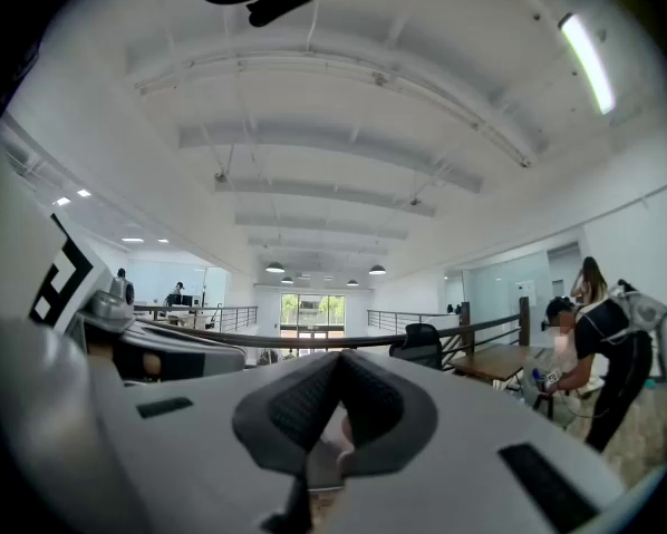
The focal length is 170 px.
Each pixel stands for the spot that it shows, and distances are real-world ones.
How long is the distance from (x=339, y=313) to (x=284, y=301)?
2217mm

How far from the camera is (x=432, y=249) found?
4.26 metres

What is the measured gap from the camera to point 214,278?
4997mm

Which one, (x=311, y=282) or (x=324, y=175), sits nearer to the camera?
(x=324, y=175)

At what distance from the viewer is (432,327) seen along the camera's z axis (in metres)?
1.16

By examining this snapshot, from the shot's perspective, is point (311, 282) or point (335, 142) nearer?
point (335, 142)

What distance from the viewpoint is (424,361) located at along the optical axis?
1.06 m

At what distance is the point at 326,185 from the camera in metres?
3.48

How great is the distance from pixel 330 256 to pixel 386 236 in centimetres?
230.9

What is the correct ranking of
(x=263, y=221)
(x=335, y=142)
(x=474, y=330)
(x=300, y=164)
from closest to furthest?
(x=474, y=330)
(x=335, y=142)
(x=300, y=164)
(x=263, y=221)

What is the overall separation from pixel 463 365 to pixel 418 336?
2.055 ft

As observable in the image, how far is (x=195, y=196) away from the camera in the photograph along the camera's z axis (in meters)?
2.81

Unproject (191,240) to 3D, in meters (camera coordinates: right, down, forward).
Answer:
(-2.984, -0.552, 2.936)

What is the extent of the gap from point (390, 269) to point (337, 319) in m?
2.88

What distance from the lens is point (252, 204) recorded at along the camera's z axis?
396.6cm

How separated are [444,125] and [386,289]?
5.75 meters

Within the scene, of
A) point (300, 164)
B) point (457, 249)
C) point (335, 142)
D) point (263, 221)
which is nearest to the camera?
point (335, 142)

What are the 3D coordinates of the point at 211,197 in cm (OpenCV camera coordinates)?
(-285.3, -159.4, 329.4)

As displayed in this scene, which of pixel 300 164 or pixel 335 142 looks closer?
pixel 335 142

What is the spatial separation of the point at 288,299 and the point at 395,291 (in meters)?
4.16

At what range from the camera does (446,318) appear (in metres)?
3.17

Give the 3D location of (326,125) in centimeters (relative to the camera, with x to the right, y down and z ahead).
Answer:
(-12.9, -207.3, 203.0)

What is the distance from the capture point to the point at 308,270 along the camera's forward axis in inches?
265.57
